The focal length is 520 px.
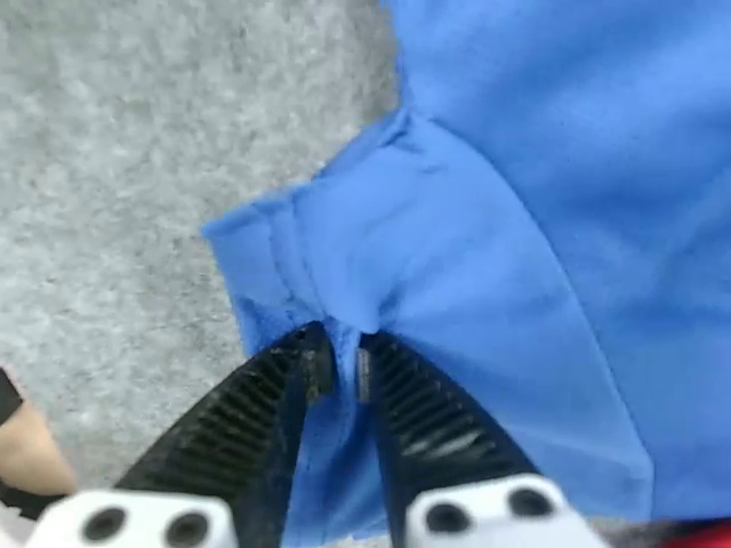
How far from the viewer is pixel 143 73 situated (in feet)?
0.308

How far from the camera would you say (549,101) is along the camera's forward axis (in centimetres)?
9.2

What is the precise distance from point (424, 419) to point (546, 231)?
0.045 metres

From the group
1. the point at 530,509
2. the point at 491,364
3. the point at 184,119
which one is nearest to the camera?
the point at 530,509

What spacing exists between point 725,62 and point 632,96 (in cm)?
1.5

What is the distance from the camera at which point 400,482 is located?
8.4 cm

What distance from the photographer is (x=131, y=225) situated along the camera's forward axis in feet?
0.357

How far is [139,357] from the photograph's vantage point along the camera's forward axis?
12.6 cm

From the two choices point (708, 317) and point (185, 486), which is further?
point (708, 317)

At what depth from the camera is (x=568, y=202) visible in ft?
0.332

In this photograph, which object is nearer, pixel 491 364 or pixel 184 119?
pixel 184 119

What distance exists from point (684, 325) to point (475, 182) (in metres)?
0.057

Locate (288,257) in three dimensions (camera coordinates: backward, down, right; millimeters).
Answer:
(-109, -2, -15)

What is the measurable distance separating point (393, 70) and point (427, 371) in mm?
59

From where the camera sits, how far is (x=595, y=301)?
11.2cm

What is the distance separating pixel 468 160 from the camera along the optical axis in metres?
0.098

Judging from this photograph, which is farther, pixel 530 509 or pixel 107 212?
pixel 107 212

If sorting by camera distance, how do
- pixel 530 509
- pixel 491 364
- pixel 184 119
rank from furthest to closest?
pixel 491 364 > pixel 184 119 > pixel 530 509

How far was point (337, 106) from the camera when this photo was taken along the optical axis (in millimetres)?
96

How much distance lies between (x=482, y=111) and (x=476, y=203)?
0.018m

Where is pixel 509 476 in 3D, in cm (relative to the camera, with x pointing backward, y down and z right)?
(-8.3, 3.3, 2.4)

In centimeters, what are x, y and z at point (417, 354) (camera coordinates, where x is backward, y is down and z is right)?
(-11.1, 1.9, 1.3)

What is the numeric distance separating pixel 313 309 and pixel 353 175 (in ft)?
0.110
